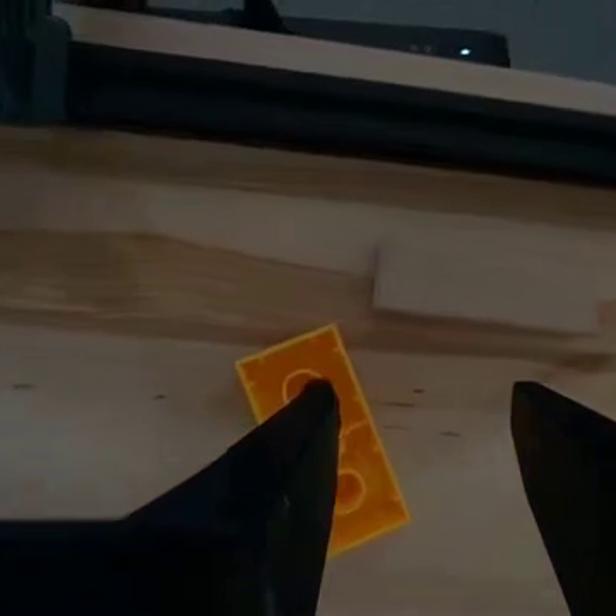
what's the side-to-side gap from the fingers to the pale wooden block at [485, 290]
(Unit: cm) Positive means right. 2.5
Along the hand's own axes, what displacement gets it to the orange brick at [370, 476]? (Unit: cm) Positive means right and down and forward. [-1.3, 4.9, 4.5]
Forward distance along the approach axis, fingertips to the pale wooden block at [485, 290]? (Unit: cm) 8.2
